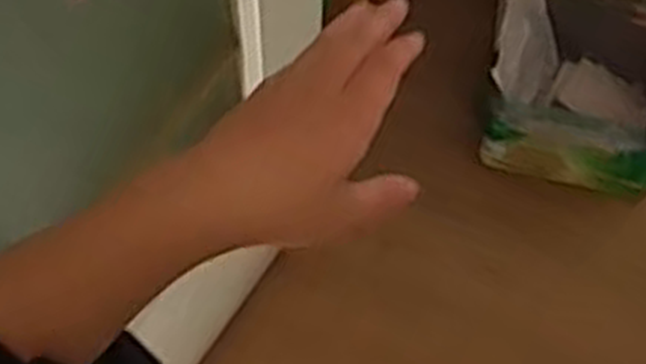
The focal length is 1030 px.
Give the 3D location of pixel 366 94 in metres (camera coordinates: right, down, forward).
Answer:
(0.021, -0.042, 0.496)

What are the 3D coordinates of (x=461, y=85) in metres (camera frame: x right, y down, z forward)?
(0.220, -0.154, 1.643)

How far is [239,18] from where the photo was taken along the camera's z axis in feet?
2.95

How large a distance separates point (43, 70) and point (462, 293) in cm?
98.2

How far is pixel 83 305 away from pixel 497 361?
1.24m

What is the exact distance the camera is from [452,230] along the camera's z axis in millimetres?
1642

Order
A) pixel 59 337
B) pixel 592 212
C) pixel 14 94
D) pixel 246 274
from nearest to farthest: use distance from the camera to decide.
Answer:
pixel 59 337, pixel 14 94, pixel 246 274, pixel 592 212

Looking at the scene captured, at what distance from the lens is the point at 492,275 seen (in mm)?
1635

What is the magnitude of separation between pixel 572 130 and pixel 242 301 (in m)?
0.55

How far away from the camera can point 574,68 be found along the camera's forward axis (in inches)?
63.82

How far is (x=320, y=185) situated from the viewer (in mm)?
476

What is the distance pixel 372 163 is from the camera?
160.4 centimetres

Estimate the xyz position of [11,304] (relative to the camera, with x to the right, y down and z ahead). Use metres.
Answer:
(-0.132, 0.052, 0.439)

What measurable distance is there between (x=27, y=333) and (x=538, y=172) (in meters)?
1.27

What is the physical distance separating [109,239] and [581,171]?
1.25m

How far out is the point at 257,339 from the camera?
156.5 centimetres

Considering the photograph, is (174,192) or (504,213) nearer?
(174,192)

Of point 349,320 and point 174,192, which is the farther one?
point 349,320

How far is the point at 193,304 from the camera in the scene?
4.302ft

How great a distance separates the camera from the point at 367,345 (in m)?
1.60

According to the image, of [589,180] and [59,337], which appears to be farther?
[589,180]

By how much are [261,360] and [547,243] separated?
1.598 feet

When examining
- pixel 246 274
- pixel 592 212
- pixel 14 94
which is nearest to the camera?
pixel 14 94
